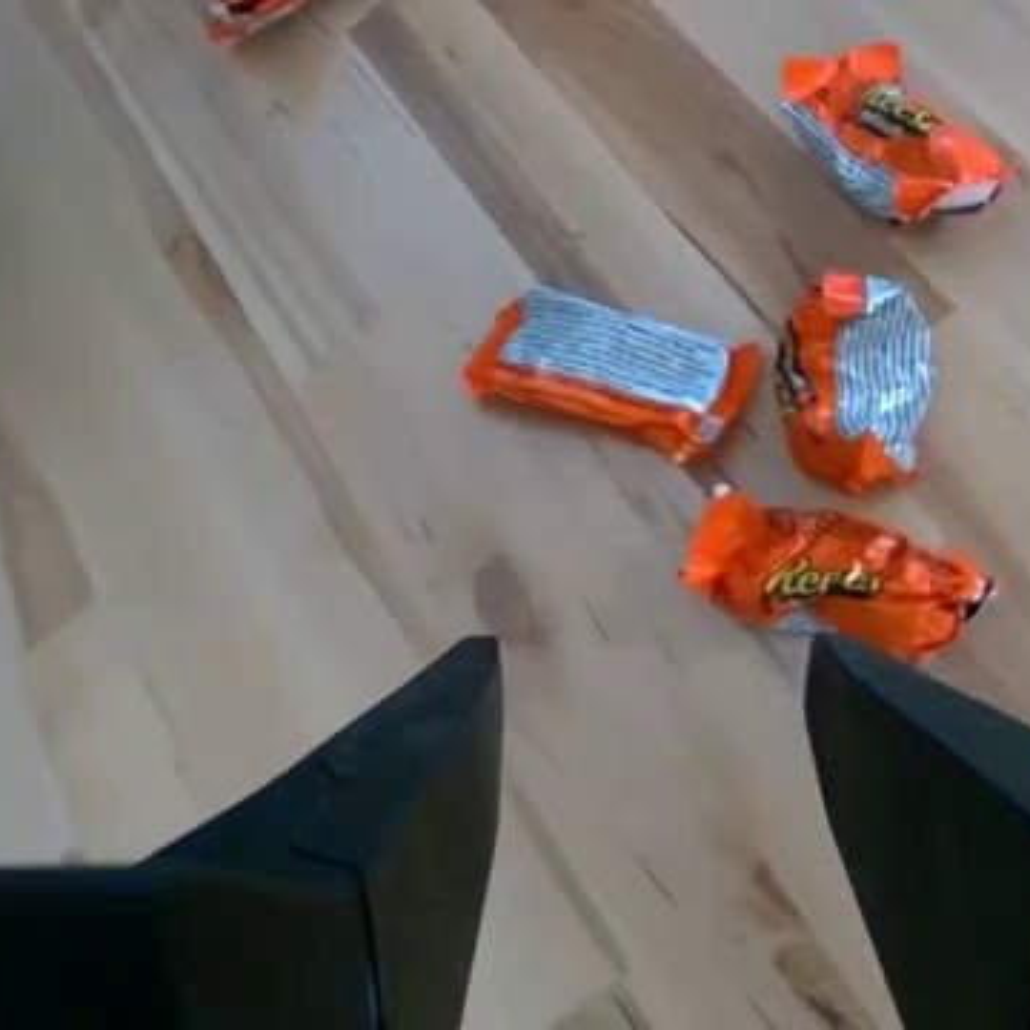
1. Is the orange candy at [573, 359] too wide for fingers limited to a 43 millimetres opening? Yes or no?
no
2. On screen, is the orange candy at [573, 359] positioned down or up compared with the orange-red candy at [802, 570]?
up
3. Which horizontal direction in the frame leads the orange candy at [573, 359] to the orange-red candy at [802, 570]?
right
